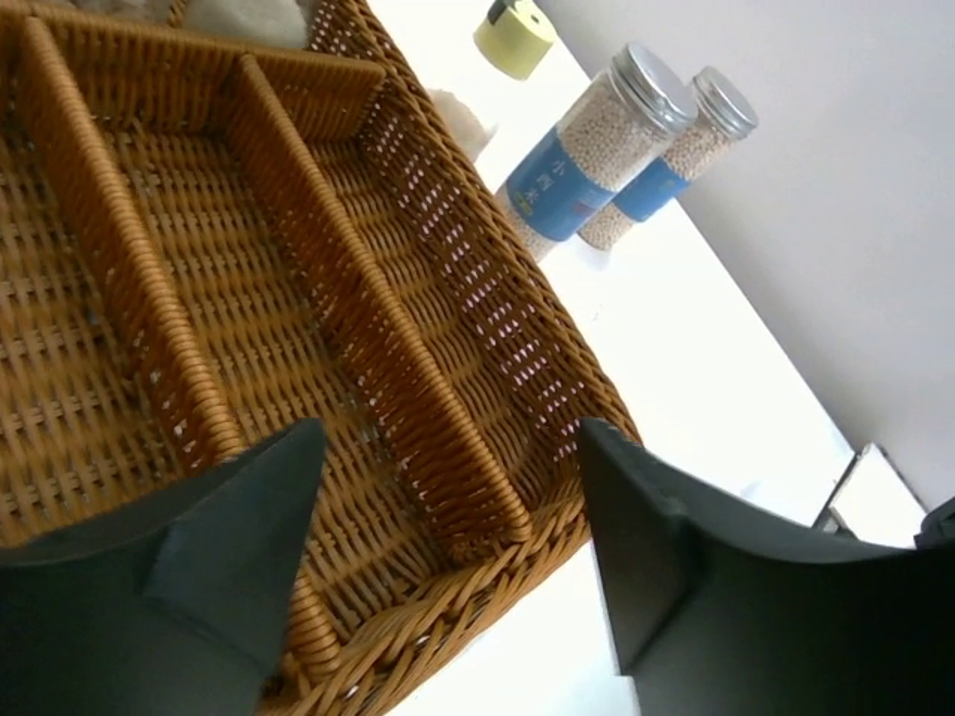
Robot self-check: advance 10 centimetres in gripper direction; still short of the silver-capped jar at (634,108)? Reply YES or NO.

YES

how much left or right till im lined up with the silver-capped jar at (634,108)

right 9.6 centimetres

